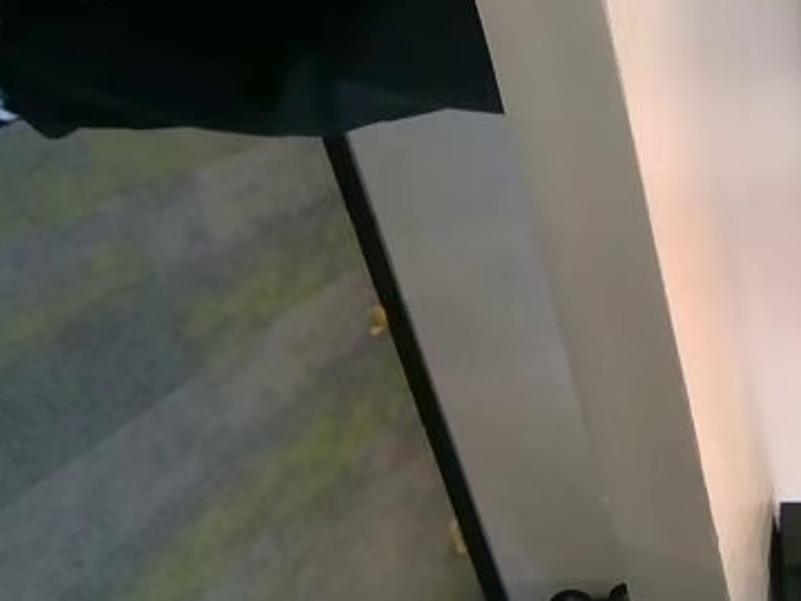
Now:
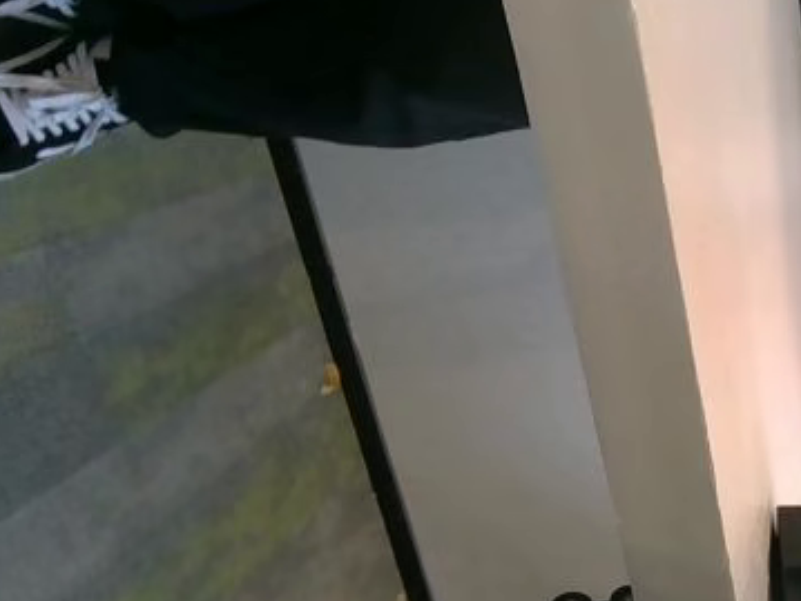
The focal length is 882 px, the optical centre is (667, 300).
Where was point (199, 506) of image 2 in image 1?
[270, 432]
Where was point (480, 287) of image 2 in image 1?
[513, 226]
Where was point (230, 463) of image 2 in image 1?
[295, 395]
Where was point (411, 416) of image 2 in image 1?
[454, 352]
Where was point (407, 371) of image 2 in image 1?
[448, 310]
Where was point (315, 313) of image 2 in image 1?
[361, 259]
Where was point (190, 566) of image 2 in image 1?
[266, 486]
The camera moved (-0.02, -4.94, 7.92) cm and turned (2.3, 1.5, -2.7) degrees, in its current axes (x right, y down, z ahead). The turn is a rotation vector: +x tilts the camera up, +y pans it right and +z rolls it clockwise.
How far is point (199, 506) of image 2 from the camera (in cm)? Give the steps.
Match in image 1: (270, 432)
Lens distortion: small
With the camera's turn undone = (270, 432) rotated by (-2.3, -1.5, 2.7) degrees = (232, 450)
Parallax in y = 450 - 506 = -56 px
Pixels from centre = 450 - 300 = 150 px
Depth = (focal length * move down - pixels from centre * move ahead) / parallax = (882 * (-4.94) - 150 * 7.92) / (-56) = (-4357.08 - 1188) / (-56) = -5545.08 / (-56) = 99.0 cm
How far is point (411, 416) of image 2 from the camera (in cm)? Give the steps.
Match in image 1: (454, 352)
Lens distortion: small
With the camera's turn undone = (454, 352) rotated by (-2.3, -1.5, 2.7) degrees = (426, 377)
Parallax in y = 377 - 416 = -39 px
Pixels from centre = 377 - 300 = 77 px
Depth = (focal length * move down - pixels from centre * move ahead) / parallax = (882 * (-4.94) - 77 * 7.92) / (-39) = (-4357.08 - 609.84) / (-39) = -4966.92 / (-39) = 127.4 cm
